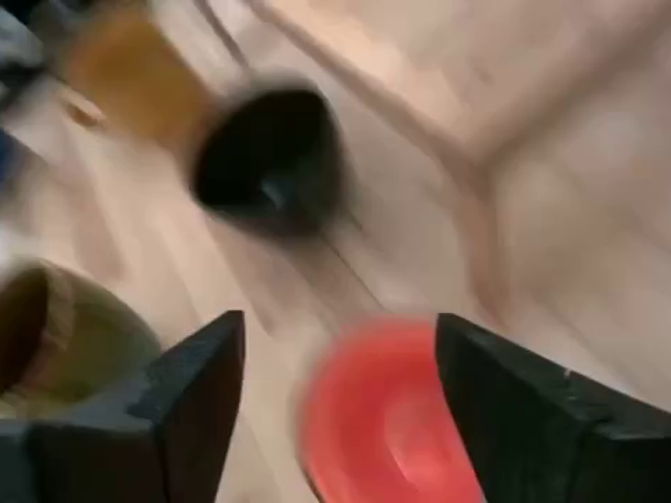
Question: how far is it the spot at (267, 401) to the orange mug at (139, 78)
In centimeters, please. A rough figure will do.
Answer: Just about 31 cm.

Question: From where this photo was taken, how far away is the orange mug at (139, 78) (centimeters)? A rough figure will do.
Answer: The camera is 40 cm from the orange mug at (139, 78).

Question: closer one? the spot at (53, 235) / the spot at (267, 401)
Answer: the spot at (267, 401)

Question: The spot at (297, 310) is further than the spot at (108, 447) by how much (centimeters)? A rough figure will do.
Answer: My estimate is 29 cm.

